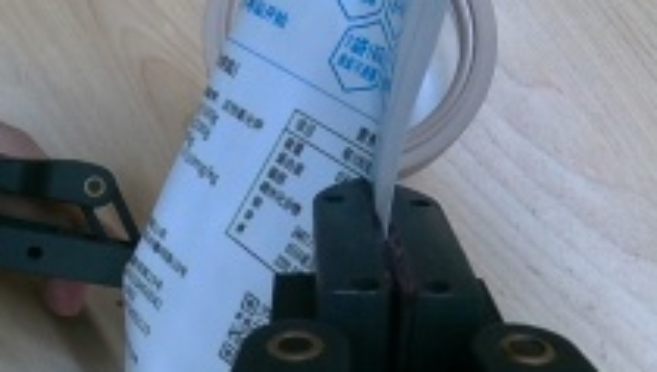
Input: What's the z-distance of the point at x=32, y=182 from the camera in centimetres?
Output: 15.2 cm
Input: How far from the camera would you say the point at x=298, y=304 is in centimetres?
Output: 9.2 cm
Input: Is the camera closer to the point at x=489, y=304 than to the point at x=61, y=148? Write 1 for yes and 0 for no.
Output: 1
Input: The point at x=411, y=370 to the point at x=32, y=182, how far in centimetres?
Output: 10.7 cm
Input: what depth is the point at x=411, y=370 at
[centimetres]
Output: 8.0 cm
